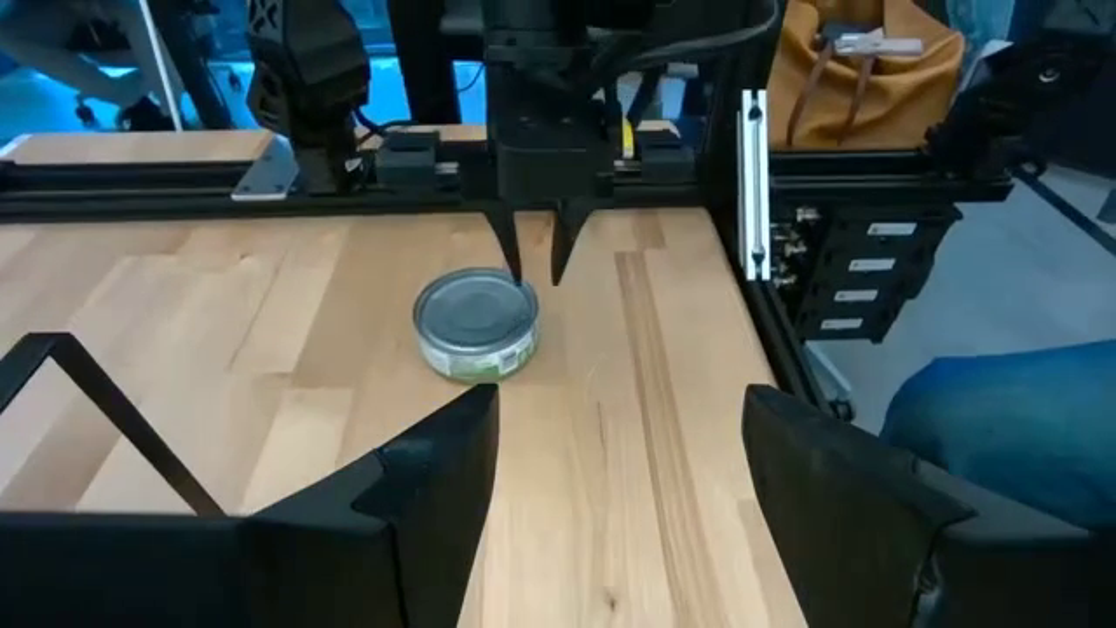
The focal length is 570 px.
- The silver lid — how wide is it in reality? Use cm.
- 8.4 centimeters
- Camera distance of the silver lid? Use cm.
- 38.5 centimeters
